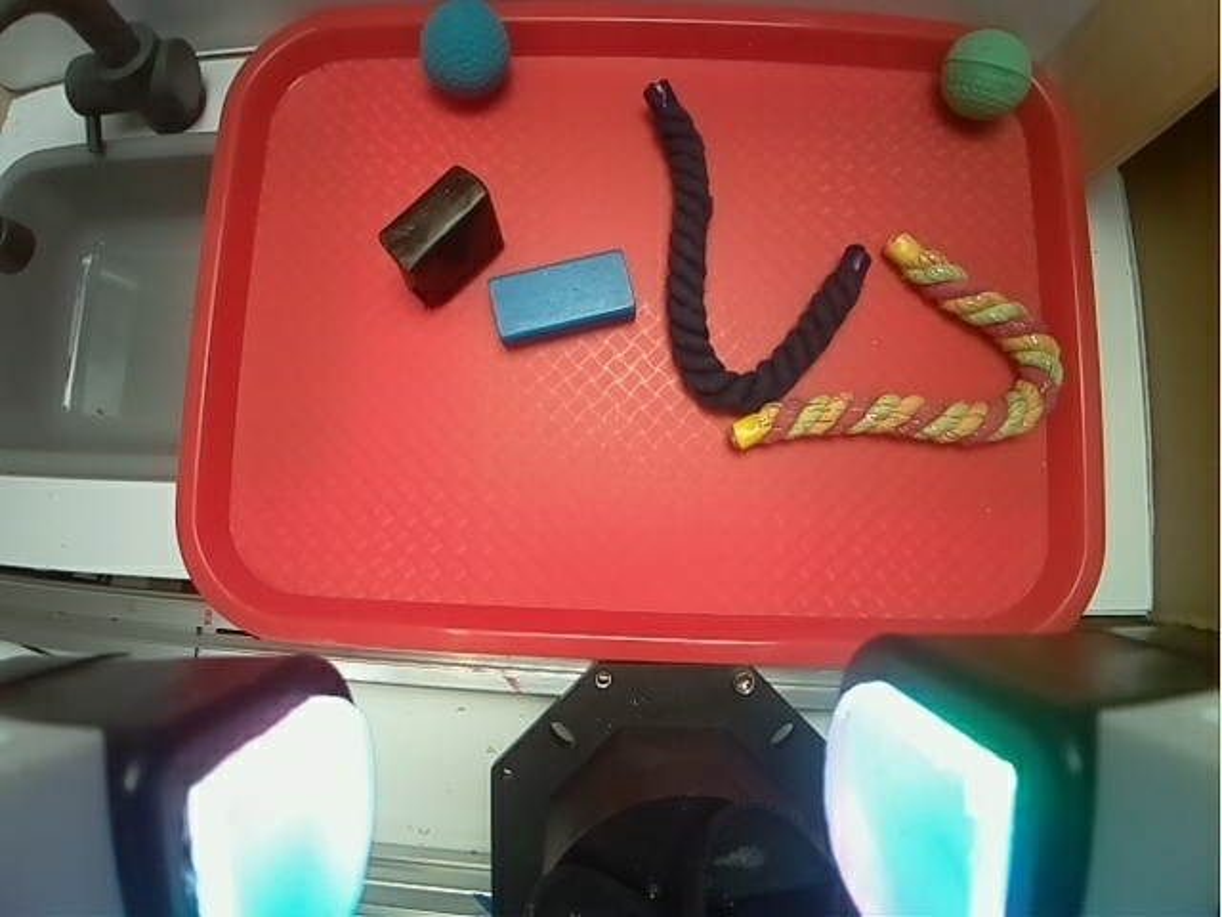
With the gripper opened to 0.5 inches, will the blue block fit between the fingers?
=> no
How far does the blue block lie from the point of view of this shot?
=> 11.2 inches
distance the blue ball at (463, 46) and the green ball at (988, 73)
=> 9.5 inches
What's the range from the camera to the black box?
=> 10.3 inches
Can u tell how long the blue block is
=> 2.5 inches
